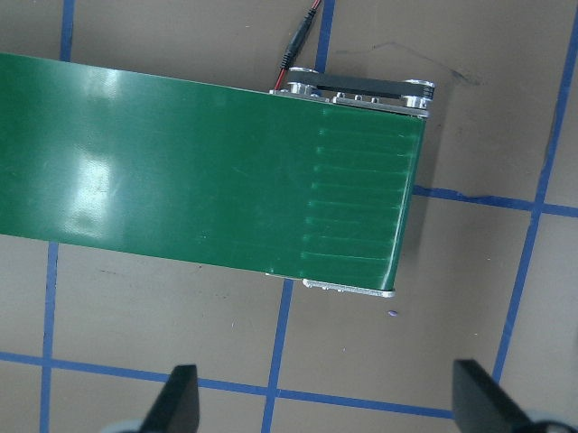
i need the depth for pixel (x=198, y=336)
In inches, please. Answer in JSON. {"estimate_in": 17}
Range to pixel (x=99, y=152) in inches? Answer in JSON. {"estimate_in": 14}
What's the distance from my viewpoint to pixel (x=435, y=225) in inches? Answer in JSON. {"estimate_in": 17}
At what distance from the camera does pixel (x=209, y=274) appear in inches? Answer in JSON. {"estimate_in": 17}
